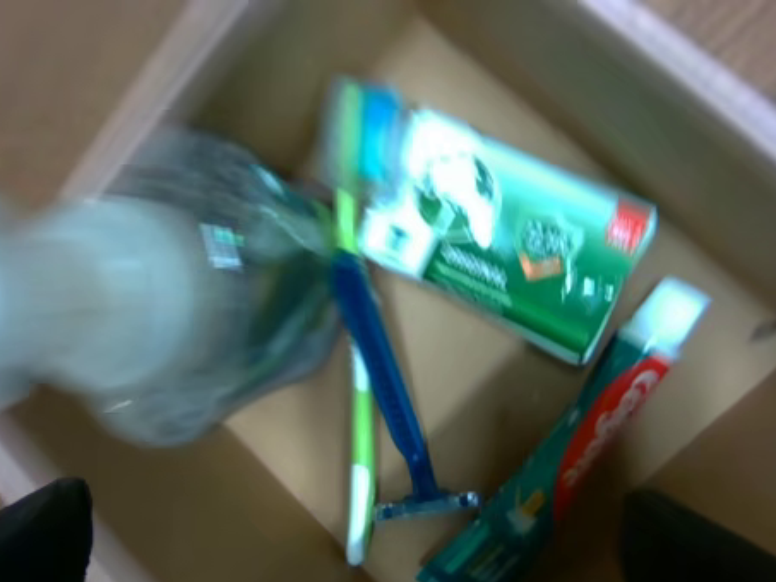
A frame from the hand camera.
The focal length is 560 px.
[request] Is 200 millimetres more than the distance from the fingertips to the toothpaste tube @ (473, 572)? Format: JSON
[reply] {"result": true}
